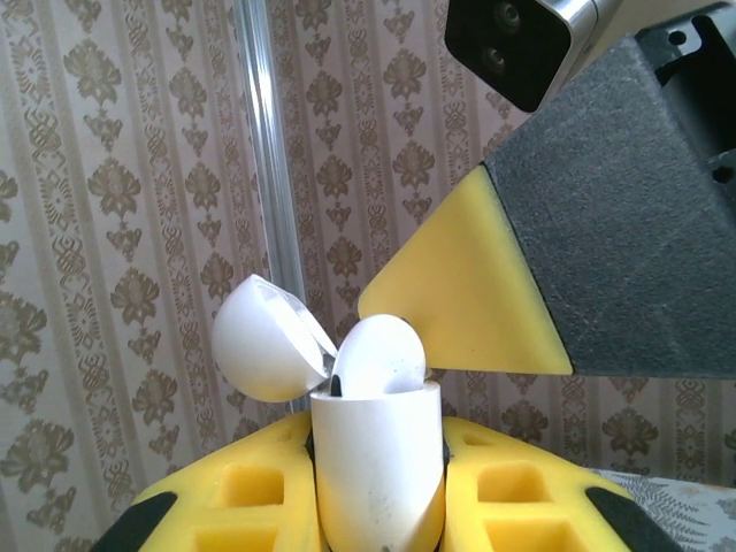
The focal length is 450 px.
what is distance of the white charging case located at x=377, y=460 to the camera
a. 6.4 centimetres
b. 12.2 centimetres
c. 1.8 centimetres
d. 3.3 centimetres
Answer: a
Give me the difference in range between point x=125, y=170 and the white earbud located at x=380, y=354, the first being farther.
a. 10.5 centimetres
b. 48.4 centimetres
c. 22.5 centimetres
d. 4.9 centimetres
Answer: b
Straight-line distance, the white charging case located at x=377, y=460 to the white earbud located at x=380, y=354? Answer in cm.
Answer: 1.6 centimetres
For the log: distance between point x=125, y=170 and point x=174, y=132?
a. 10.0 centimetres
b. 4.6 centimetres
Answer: a
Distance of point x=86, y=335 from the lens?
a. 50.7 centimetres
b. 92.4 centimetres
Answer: a
